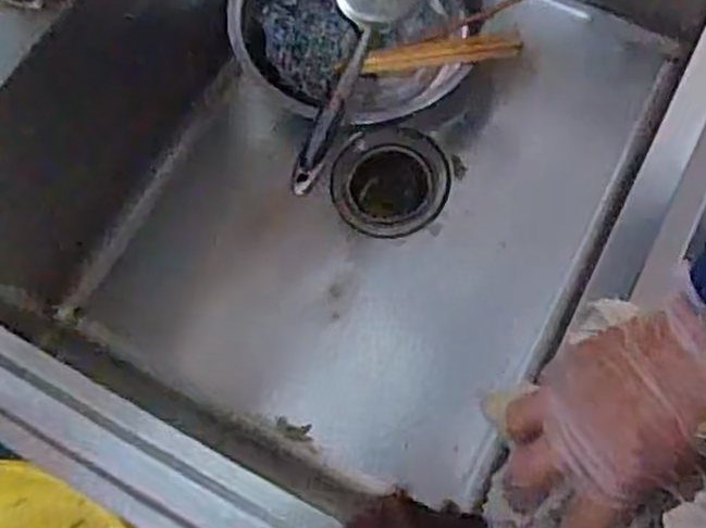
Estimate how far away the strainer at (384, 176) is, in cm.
75.1
